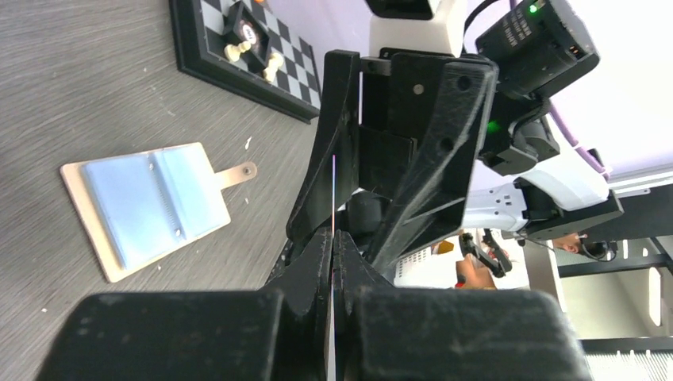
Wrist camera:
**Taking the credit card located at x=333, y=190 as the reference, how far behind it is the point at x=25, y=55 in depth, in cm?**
4.6 cm

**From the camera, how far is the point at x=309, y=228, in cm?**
21.6 cm

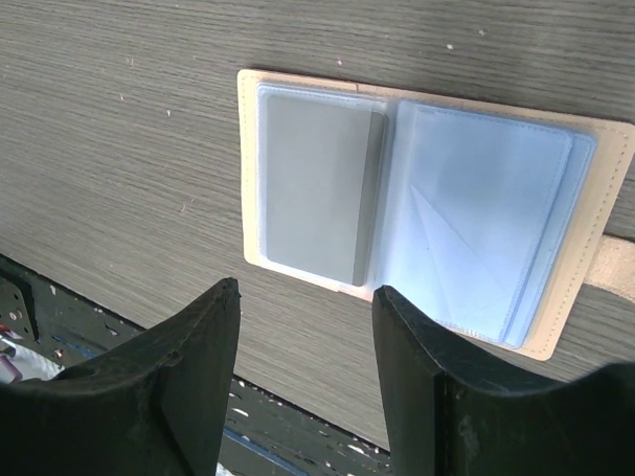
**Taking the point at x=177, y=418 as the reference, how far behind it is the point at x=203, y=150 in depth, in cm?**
16.5 cm

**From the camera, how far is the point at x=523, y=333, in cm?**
19.5 cm

